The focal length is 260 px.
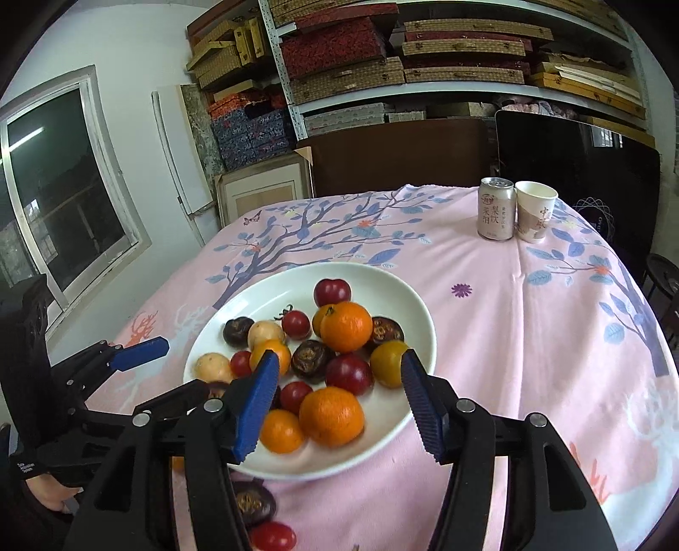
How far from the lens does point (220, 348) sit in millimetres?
281

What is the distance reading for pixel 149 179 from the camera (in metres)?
1.02

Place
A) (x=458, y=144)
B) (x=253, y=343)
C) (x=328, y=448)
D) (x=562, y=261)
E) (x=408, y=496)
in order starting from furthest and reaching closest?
(x=458, y=144)
(x=562, y=261)
(x=253, y=343)
(x=328, y=448)
(x=408, y=496)

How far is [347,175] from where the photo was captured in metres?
1.15

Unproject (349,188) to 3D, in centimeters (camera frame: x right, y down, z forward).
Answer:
(3.6, -47.8, 118.0)

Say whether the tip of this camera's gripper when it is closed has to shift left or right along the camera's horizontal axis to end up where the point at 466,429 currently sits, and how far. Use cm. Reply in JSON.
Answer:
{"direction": "right", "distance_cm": 3.7}

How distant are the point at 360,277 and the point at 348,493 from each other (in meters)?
0.23

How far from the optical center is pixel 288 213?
61.9 centimetres

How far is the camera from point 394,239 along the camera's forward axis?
41.8cm

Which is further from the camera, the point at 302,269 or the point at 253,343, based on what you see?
the point at 302,269

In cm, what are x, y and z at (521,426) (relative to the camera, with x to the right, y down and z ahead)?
(6.1, 4.7, 6.4)

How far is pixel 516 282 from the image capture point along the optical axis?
274 mm

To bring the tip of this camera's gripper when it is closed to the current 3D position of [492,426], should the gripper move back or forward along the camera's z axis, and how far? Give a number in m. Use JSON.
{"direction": "back", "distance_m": 0.067}

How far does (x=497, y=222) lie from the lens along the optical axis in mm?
338

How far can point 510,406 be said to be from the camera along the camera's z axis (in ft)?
0.53

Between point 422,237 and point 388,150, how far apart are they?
821 millimetres

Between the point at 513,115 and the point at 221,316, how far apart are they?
1.14 meters

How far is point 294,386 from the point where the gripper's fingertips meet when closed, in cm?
9.0

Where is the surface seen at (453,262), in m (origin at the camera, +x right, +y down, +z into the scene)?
(0.154, -0.036, 0.338)

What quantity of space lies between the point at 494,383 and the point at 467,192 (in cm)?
46.7

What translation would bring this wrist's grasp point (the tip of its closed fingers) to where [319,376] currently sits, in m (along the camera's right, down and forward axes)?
(-0.021, 0.041, 0.092)

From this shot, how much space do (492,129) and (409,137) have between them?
1.222 feet

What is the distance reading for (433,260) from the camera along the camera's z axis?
351mm

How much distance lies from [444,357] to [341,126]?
1.20 metres

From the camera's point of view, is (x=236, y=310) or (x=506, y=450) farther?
(x=236, y=310)

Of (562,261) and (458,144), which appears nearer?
(562,261)

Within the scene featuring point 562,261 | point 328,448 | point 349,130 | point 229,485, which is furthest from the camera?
point 349,130
